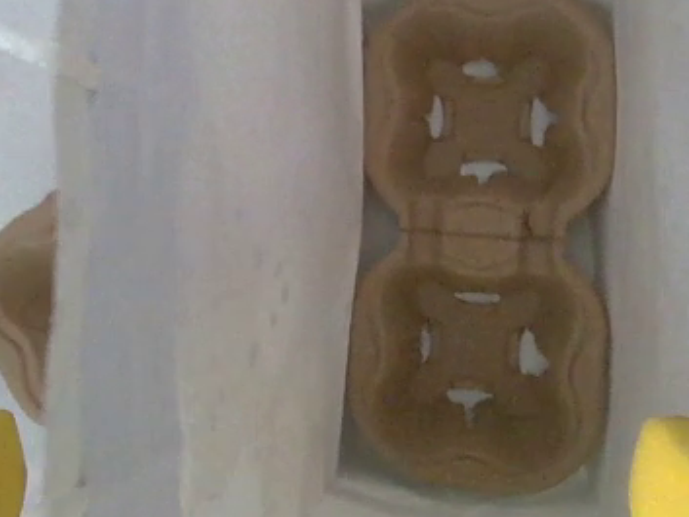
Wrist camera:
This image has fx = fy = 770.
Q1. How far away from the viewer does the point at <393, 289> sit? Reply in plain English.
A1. Maybe 338 millimeters.

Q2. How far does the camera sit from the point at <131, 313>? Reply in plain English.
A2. 144 millimeters or so.

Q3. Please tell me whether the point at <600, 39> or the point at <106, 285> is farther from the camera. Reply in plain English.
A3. The farther one is the point at <600, 39>.

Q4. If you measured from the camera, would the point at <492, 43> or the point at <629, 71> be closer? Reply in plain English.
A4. The point at <629, 71> is closest.

